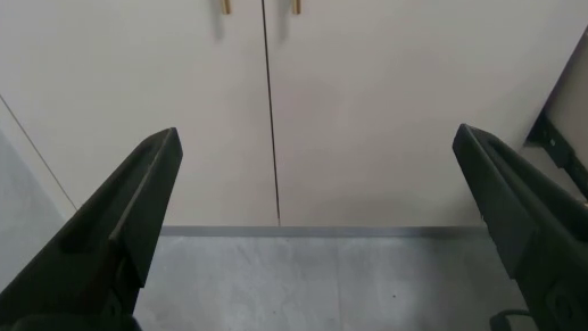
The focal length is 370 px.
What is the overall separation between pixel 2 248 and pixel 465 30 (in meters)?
0.741

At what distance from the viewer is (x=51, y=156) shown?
0.597 m

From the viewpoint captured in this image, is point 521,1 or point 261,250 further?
point 261,250

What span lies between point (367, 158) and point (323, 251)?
29.4cm

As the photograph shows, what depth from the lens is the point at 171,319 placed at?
72.0 cm

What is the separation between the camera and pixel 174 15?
0.439m

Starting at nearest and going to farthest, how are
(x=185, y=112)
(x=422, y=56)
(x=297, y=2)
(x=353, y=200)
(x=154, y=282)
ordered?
1. (x=297, y=2)
2. (x=422, y=56)
3. (x=185, y=112)
4. (x=353, y=200)
5. (x=154, y=282)

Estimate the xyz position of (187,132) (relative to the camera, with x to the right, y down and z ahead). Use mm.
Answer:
(-165, -51, 568)

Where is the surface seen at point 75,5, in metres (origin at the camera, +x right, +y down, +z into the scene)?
(-0.259, -0.191, 0.429)

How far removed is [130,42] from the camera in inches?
18.22

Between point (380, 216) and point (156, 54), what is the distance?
1.611ft

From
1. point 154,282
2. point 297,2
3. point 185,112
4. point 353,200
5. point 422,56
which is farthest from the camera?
point 154,282

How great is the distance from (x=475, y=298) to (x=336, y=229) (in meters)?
0.308

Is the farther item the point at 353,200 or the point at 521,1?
the point at 353,200

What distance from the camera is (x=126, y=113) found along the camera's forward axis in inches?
21.26

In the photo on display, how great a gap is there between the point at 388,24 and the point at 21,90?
1.667 ft

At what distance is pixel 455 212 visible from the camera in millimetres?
709

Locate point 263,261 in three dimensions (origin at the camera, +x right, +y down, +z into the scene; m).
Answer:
(-0.067, 0.207, 0.808)

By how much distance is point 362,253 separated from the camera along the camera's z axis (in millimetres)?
815

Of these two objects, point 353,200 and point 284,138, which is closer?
point 284,138

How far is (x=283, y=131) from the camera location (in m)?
0.569

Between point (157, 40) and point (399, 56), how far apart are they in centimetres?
31.2

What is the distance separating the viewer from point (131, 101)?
52.7 centimetres
